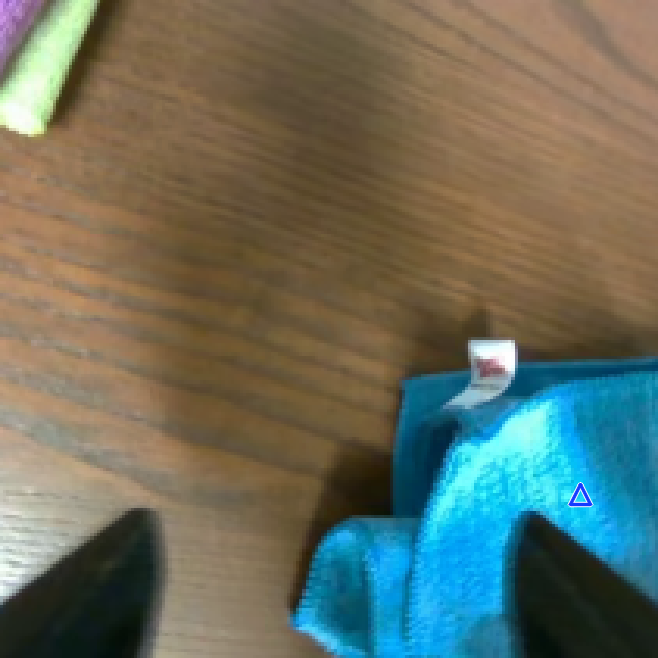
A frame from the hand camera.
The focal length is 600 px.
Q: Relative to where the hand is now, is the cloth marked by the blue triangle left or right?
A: right
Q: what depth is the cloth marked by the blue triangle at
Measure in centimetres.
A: 20.8
